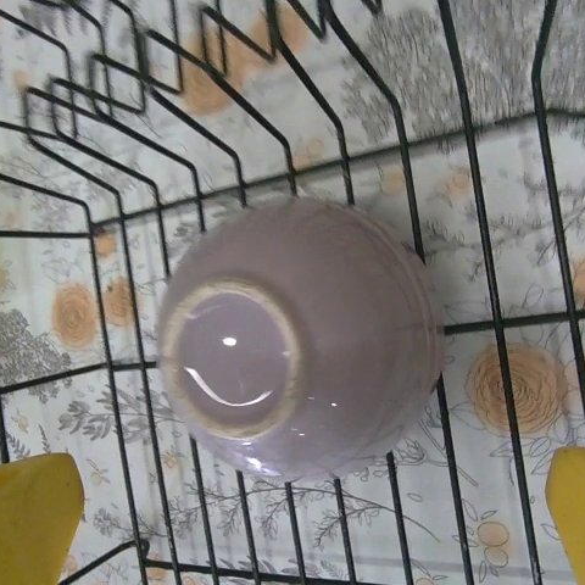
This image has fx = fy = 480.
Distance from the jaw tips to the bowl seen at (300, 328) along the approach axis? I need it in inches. Roughly 2.1in.
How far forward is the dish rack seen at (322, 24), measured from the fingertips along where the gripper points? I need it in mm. 193mm forward.
